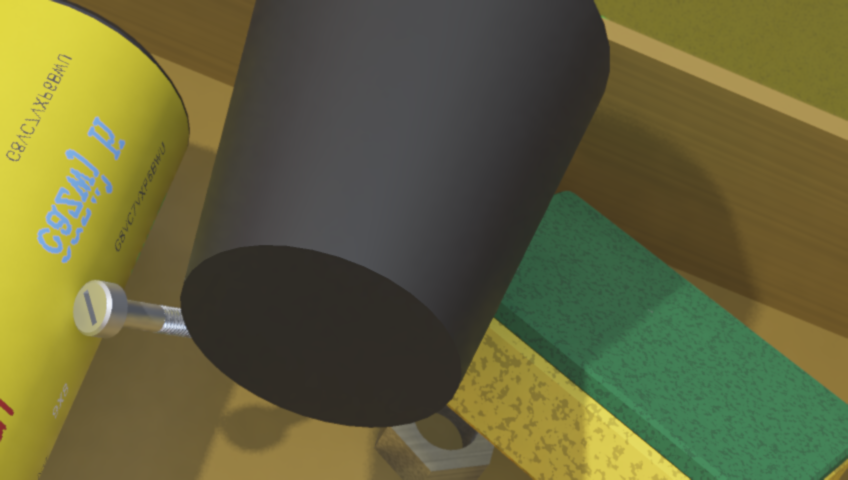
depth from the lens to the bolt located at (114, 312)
34.6 cm
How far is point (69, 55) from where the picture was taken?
36.8 cm
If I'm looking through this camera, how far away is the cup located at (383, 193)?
31.4 cm
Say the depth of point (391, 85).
32.5 cm
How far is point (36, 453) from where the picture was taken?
34.3 cm
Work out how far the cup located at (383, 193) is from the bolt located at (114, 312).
6.8 cm
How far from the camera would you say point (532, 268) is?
39.6 cm
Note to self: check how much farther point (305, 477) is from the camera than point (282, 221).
9.5 cm
